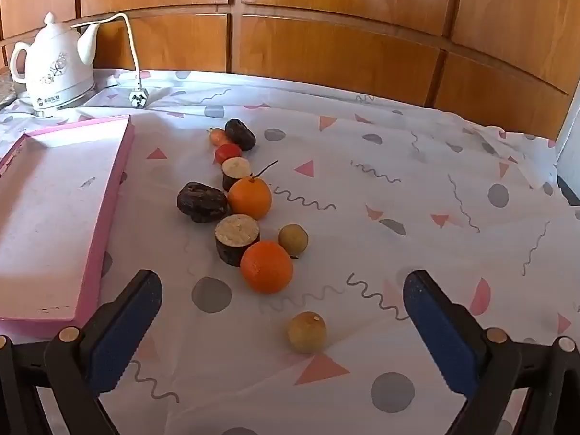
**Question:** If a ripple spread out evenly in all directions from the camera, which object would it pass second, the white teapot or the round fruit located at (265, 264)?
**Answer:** the white teapot

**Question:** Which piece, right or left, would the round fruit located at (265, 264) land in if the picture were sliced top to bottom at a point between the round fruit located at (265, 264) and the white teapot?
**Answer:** right

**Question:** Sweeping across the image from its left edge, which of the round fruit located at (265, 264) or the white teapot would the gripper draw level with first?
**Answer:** the white teapot

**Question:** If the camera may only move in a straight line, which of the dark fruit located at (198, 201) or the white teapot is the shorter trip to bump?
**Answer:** the dark fruit

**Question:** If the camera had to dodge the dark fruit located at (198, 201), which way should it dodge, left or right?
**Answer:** right

